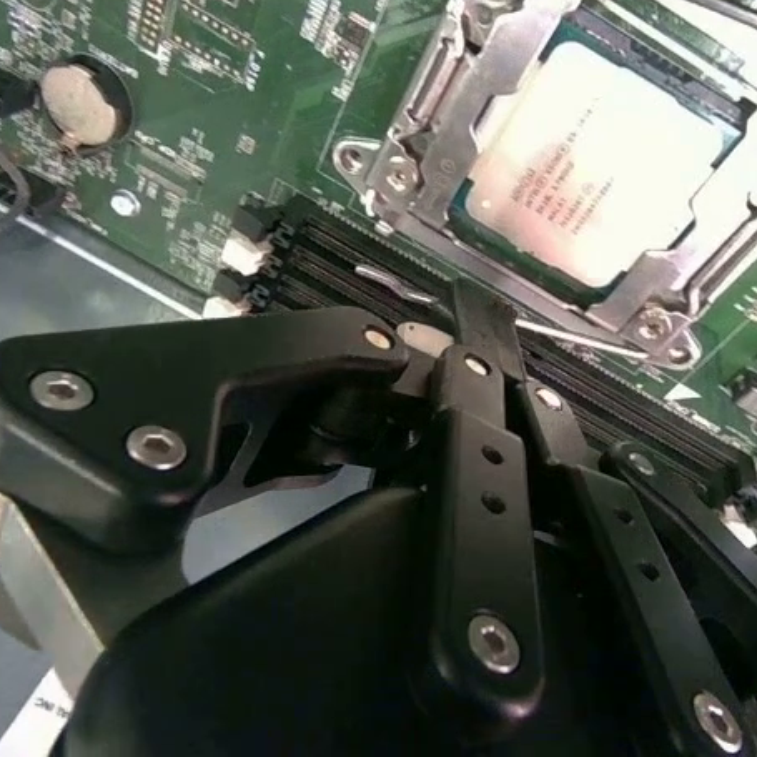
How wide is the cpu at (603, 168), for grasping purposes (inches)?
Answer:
Roughly 1.7 in
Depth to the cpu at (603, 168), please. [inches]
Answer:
Roughly 5.4 in
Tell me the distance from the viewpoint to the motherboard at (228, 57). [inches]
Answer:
Roughly 6.0 in
